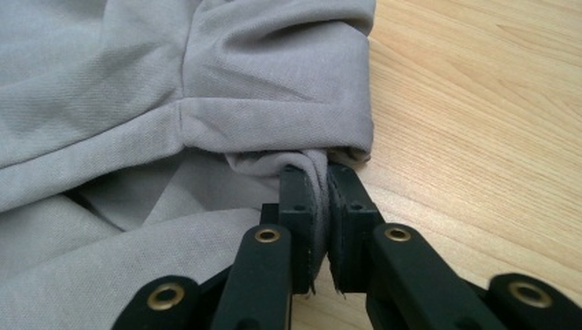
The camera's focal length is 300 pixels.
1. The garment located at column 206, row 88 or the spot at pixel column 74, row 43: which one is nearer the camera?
the garment located at column 206, row 88
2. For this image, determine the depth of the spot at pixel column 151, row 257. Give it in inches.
3.7 in
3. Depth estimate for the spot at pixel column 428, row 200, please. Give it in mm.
153 mm
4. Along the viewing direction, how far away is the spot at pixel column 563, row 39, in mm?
214 mm
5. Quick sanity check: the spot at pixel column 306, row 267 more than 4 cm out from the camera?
yes
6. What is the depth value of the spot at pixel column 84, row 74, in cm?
12.8 cm
